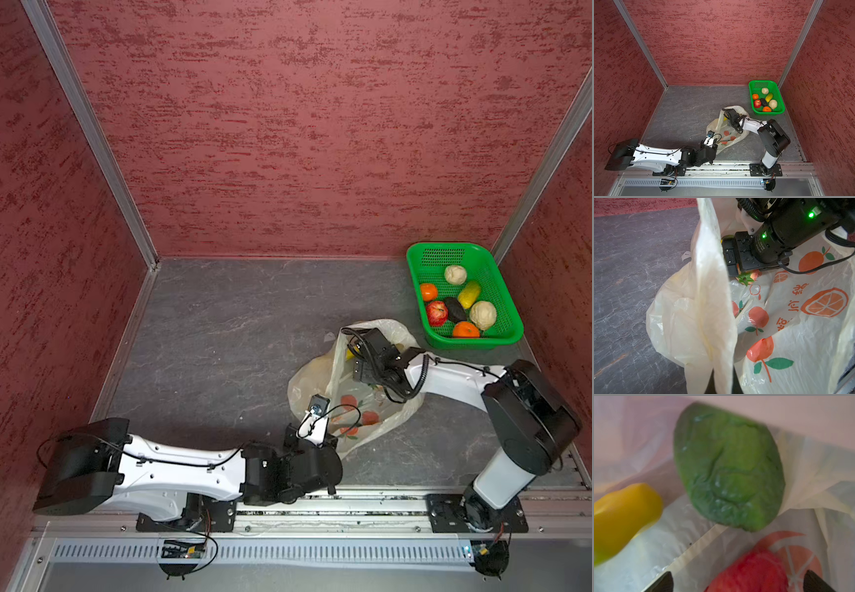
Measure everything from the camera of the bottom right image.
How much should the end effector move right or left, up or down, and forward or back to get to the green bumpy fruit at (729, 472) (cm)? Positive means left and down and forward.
0.2, -7.0, 0.1
